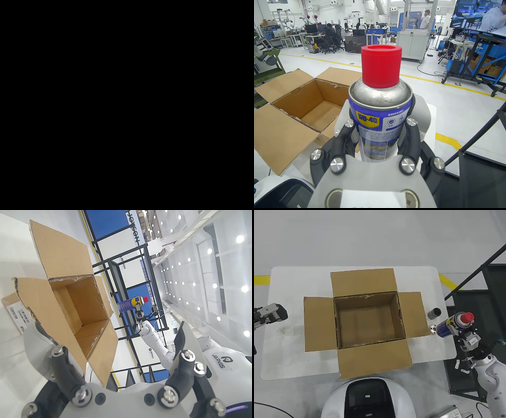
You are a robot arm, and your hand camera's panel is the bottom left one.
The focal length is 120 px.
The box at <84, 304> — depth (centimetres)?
Around 57.8 cm.
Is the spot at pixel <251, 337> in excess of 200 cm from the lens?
Yep
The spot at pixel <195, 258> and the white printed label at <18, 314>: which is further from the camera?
I think the spot at pixel <195, 258>.
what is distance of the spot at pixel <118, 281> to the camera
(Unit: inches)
I'd estimate 45.5 in.
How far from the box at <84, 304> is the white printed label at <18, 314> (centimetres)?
Somewhere around 30.2 cm.
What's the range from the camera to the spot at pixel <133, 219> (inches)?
The camera is 114.0 in from the spot at pixel <133, 219>.
